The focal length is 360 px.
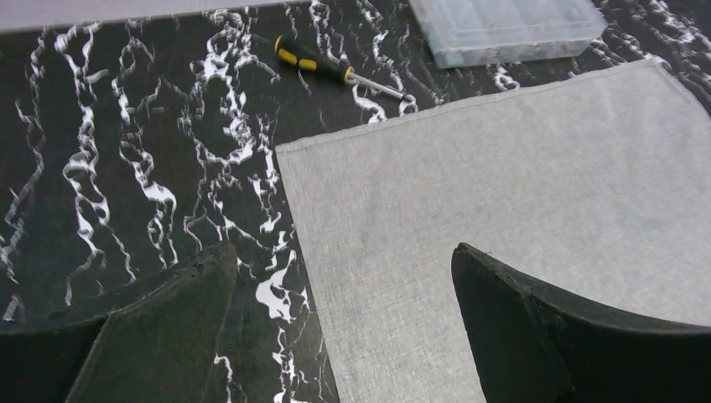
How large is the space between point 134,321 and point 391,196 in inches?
10.85

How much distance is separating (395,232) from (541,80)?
0.275 metres

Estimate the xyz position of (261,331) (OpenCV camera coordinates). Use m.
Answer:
(-0.067, 0.097, 0.277)

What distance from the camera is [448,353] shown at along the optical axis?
0.927ft

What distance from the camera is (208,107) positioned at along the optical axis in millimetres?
363

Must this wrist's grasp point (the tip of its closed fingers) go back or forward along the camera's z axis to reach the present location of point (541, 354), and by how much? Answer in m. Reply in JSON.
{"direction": "back", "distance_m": 0.068}

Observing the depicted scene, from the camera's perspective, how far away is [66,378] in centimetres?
6.0

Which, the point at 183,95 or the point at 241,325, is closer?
the point at 241,325

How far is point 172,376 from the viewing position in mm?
96

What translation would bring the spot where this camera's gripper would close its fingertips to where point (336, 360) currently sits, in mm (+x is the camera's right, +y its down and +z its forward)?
(-7, 99, 123)

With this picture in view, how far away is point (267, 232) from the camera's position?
31.2 cm

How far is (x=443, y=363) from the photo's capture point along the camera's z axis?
27.9 cm

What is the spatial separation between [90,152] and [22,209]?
0.070m

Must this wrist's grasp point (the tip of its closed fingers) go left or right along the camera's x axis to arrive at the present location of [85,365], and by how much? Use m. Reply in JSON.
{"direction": "left", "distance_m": 0.045}

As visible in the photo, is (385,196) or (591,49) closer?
(385,196)

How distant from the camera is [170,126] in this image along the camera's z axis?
0.349 metres

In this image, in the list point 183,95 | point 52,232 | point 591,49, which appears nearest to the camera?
point 52,232

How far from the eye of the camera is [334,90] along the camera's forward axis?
388mm

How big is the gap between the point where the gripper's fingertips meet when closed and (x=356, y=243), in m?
0.167

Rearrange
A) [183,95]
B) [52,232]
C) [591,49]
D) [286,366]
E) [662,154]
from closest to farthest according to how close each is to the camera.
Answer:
[286,366] → [52,232] → [183,95] → [662,154] → [591,49]

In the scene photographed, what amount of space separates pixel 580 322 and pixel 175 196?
1.047ft

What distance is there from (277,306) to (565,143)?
338 millimetres

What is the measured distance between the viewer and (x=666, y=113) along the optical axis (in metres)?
0.420

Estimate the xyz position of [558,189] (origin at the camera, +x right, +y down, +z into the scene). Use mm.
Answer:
(210, -16, 360)

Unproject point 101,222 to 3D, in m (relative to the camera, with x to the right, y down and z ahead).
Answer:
(-0.208, 0.015, 0.301)

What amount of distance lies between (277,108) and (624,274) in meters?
0.364

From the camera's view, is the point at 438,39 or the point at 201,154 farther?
the point at 438,39
